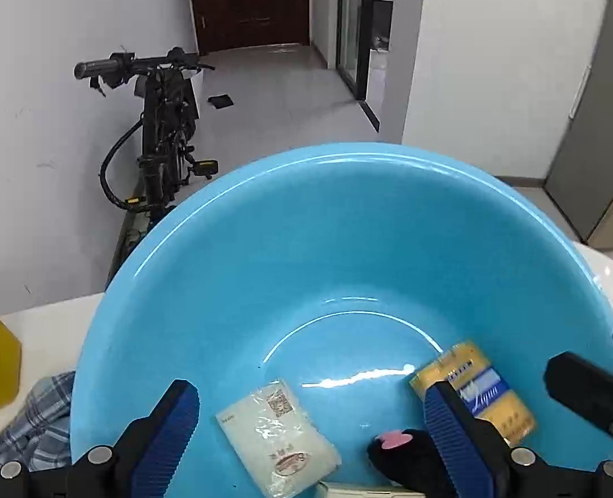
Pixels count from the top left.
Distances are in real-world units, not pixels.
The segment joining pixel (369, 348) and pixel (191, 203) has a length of 16.4 centimetres.
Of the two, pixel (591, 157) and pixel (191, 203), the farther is pixel (591, 157).
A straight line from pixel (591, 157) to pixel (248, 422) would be 184.7 centimetres long.
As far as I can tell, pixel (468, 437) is 7.4 centimetres from the camera.
